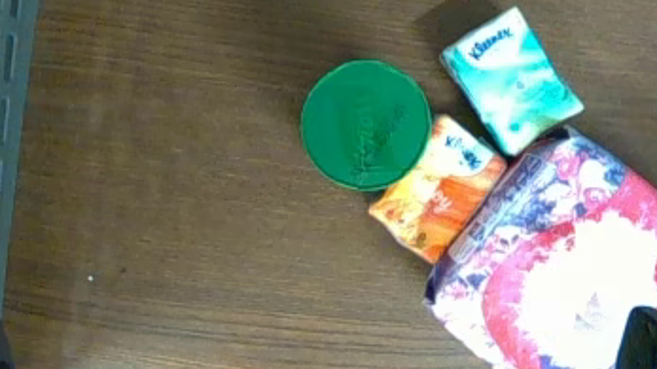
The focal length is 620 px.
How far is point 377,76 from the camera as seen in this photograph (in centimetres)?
30.6

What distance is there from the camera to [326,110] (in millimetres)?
308

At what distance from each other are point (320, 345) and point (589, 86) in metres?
0.237

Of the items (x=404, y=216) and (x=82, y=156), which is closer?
(x=404, y=216)

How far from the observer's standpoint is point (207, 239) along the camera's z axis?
0.398m

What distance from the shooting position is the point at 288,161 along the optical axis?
15.51 inches

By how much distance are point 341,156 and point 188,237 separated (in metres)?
0.140

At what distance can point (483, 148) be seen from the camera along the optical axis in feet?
1.204

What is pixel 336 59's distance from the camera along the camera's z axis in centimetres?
38.9

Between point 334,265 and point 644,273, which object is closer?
point 644,273

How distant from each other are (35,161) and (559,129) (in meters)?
0.329

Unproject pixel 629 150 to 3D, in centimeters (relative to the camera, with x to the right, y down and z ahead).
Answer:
(19.0, -2.2, 38.9)

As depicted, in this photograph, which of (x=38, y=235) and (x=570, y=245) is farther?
(x=38, y=235)

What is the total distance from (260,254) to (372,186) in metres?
0.117

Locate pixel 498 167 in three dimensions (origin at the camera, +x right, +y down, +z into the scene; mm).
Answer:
(101, -11, 369)

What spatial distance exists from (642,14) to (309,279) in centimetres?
27.1

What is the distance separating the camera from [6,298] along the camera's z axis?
0.404 m

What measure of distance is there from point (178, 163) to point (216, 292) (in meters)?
0.086

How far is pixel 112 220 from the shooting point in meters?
0.399

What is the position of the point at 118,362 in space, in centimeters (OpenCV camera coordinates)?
(-13.6, 11.4, 40.5)

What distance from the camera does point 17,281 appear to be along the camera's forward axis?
40.3 centimetres
